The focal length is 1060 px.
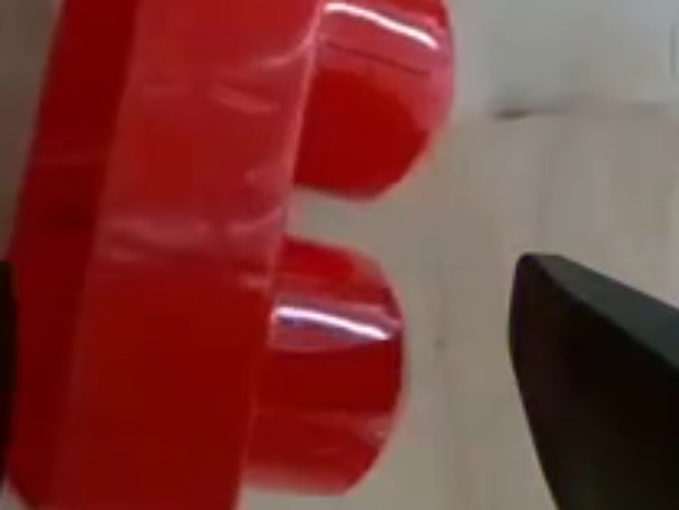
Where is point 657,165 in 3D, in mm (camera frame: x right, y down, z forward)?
(43, -13, 151)

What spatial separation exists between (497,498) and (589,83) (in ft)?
0.182

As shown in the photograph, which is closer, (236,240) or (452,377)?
(236,240)

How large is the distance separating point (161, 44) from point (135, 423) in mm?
33

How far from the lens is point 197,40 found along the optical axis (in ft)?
0.306

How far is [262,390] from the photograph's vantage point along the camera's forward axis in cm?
10.3

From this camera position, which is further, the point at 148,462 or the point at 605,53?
the point at 605,53

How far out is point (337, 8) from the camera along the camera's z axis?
10.5 centimetres

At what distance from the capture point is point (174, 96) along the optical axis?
9.2cm

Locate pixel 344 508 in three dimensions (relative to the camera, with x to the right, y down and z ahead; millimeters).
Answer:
(0, 30, 134)

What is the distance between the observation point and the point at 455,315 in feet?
0.459

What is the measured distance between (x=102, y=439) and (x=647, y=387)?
0.145 feet

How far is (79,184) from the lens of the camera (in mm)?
94

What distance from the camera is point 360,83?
108 millimetres

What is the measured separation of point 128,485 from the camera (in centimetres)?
9.3

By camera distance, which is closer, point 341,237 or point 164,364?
point 164,364

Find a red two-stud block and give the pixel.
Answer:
(210, 194)

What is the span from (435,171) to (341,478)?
44 mm
